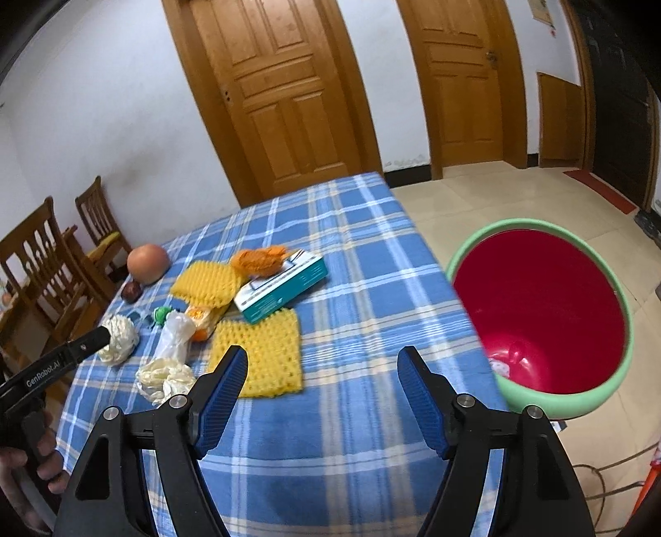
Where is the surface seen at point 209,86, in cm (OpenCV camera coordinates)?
(-72.9, -123.4, 112.8)

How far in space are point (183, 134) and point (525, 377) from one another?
185.7 centimetres

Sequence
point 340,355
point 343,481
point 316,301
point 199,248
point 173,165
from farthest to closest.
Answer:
point 173,165 → point 199,248 → point 316,301 → point 340,355 → point 343,481

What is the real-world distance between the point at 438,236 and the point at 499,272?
937 mm

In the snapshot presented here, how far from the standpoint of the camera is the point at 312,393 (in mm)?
169

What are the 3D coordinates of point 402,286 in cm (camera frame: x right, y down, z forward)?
(6.8, 0.3, 21.7)

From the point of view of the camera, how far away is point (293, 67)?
1199 mm

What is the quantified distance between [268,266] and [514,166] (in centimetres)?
233.4

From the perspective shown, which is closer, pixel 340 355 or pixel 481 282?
pixel 340 355

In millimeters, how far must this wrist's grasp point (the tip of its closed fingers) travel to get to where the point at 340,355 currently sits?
60

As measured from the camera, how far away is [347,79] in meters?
1.156

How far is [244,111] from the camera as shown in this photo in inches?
54.05

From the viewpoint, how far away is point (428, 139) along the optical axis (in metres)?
1.390

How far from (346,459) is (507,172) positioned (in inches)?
85.60

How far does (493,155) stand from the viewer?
163.4 cm

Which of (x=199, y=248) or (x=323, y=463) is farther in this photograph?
(x=199, y=248)

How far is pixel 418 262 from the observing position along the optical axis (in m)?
0.233

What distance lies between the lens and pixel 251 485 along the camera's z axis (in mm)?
124

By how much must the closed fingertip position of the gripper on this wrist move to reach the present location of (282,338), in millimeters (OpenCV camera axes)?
(-34, 7, 64)

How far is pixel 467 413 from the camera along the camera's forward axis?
64 mm

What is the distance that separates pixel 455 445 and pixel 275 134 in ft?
6.034

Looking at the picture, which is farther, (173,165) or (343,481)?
(173,165)

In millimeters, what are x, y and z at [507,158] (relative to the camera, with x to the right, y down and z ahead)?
(1570, -1071, 1580)

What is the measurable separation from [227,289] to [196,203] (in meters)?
1.623

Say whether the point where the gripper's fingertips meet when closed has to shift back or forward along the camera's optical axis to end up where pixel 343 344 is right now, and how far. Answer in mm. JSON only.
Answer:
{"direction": "forward", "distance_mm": 62}

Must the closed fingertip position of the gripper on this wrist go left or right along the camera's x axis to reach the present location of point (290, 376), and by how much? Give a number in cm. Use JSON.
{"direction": "left", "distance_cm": 2.5}

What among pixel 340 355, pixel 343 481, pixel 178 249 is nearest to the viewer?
pixel 343 481
